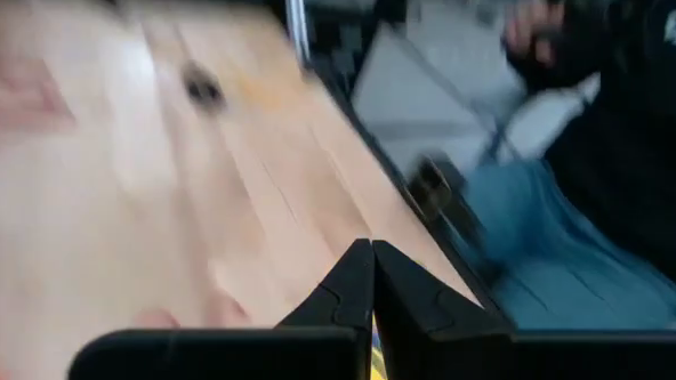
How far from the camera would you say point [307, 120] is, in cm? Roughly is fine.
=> 42cm
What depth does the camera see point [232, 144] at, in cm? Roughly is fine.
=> 36cm
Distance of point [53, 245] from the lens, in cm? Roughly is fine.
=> 24cm
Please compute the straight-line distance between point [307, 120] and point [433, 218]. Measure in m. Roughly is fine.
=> 0.18m
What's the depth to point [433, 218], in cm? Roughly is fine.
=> 35cm
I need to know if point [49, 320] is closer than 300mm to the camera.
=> yes
